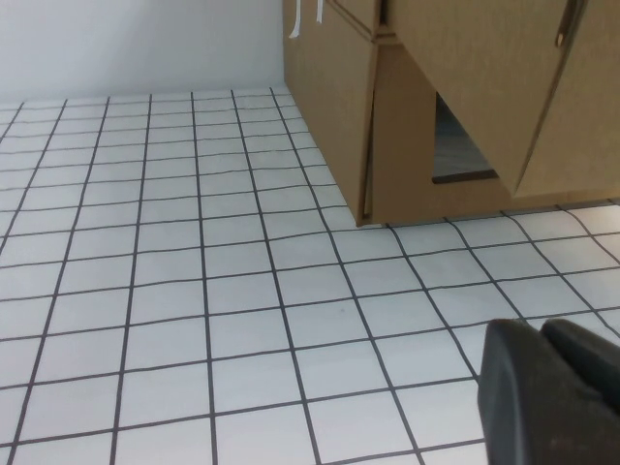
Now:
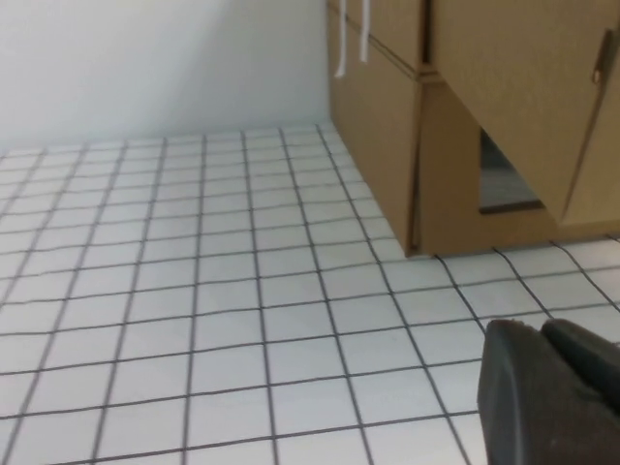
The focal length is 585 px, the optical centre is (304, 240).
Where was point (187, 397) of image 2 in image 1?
[121, 374]
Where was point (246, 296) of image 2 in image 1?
[189, 266]
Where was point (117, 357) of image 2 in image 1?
[46, 331]
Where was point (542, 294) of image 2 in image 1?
[490, 265]
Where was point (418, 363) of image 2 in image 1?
[366, 335]
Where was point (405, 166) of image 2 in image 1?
[357, 131]
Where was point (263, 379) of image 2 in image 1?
[204, 353]
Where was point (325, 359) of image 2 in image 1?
[269, 332]
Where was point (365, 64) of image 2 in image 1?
[320, 24]
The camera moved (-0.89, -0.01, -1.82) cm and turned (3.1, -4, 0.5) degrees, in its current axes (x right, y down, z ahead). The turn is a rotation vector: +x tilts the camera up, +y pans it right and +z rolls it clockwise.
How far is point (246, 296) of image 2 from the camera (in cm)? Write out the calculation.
Same point in image 1: (189, 266)
Lens distortion: small
With the camera's turn undone = (189, 266) rotated by (-3.1, 4, -0.5) degrees = (231, 298)
Shift in x = 231 - 246 = -15 px
Pixels from centre = 231 - 304 = -73 px
Depth = (focal length × move right - pixels from centre × move ahead) / shift = (585 × (-0.89) - (-73) × (-1.82)) / (-15) = (-520.65 - 132.86) / (-15) = -653.51 / (-15) = 43.6 cm
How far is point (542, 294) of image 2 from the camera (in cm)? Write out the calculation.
Same point in image 1: (490, 265)
Lens distortion: small
With the camera's turn undone = (490, 265) rotated by (-3.1, 4, -0.5) degrees = (537, 296)
Shift in x = 537 - 542 = -5 px, too small to triangulate
Depth ≈ 42.0 cm
